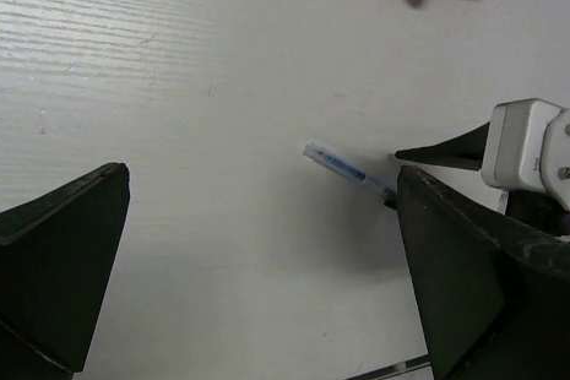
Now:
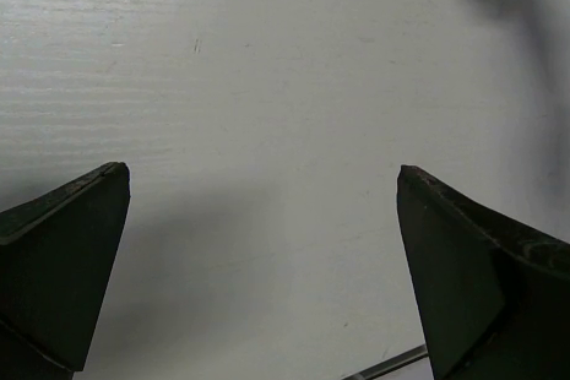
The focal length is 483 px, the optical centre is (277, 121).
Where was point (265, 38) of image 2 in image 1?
[261, 88]
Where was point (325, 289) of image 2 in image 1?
[306, 299]
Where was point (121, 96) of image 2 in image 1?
[154, 123]
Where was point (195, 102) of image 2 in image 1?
[207, 132]
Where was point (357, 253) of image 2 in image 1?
[333, 270]
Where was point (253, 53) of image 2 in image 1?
[251, 99]
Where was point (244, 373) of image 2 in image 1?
[237, 366]
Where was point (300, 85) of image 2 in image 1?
[288, 126]
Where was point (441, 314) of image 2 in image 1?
on the gripper
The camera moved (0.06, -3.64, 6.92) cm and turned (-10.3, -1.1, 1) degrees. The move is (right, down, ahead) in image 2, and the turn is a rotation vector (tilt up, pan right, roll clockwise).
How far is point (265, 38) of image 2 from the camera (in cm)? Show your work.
In image 1: (261, 88)
Lens distortion: small
Without the rotation = (261, 88) rotated by (10.3, 1.1, -1) degrees = (269, -1)
Shift in y = -1 - 38 = -39 px
Pixels from centre = -1 - 121 = -122 px
Depth = (focal length × move down - pixels from centre × move ahead) / shift = (483 × (-3.64) - (-122) × 6.92) / (-39) = (-1758.12 - (-844.24)) / (-39) = -913.88 / (-39) = 23.4 cm
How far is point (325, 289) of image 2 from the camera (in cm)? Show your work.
In image 1: (306, 299)
Lens distortion: small
Without the rotation = (306, 299) rotated by (10.3, 1.1, -1) degrees = (316, 205)
Shift in y = 205 - 289 = -84 px
Pixels from centre = 205 - 121 = 84 px
Depth = (focal length × move down - pixels from centre × move ahead) / shift = (483 × (-3.64) - 84 × 6.92) / (-84) = (-1758.12 - 581.28) / (-84) = -2339.4 / (-84) = 27.9 cm
